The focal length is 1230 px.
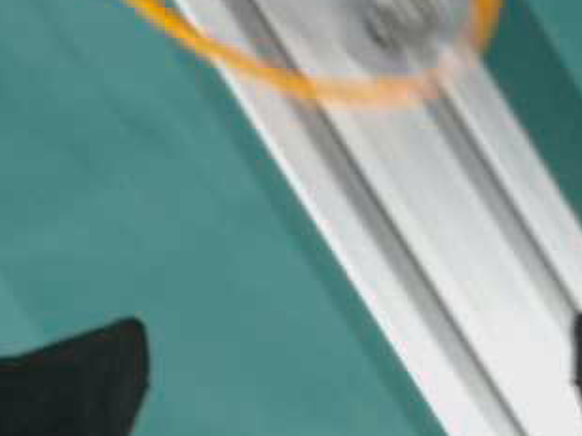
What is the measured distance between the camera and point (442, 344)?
336 millimetres

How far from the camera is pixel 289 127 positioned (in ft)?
1.073

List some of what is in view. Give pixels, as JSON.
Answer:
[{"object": "rubber", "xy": [209, 52]}]

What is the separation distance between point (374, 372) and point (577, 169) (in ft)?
0.274

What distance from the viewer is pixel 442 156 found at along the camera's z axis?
0.327 meters

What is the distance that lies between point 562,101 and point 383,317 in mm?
82

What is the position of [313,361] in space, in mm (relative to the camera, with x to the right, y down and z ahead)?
(7, 42, 358)

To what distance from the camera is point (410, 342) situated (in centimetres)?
33.6

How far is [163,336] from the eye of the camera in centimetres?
35.8

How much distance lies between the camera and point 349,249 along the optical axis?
33.2 cm

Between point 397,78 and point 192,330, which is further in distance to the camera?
point 192,330

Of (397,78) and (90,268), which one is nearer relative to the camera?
(397,78)

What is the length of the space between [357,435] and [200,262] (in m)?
0.068

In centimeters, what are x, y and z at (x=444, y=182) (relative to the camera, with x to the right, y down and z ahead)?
(4.1, -0.9, 32.9)

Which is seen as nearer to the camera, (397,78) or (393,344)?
(397,78)

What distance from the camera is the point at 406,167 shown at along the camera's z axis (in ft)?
1.074

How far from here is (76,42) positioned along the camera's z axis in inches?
13.91
